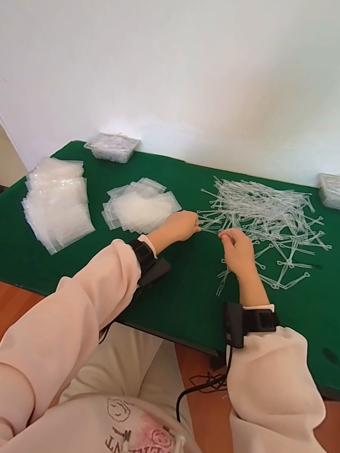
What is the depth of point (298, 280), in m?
0.462
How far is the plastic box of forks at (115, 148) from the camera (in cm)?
76.5
